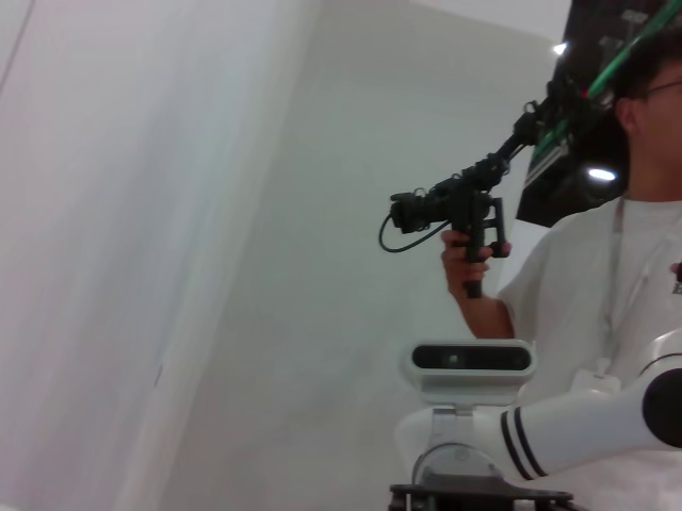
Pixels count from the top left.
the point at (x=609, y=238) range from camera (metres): 1.06
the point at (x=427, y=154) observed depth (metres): 1.67
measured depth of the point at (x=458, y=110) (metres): 1.69
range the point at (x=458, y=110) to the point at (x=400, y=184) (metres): 0.25
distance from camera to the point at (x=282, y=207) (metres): 1.67
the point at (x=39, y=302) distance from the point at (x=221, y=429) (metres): 0.92
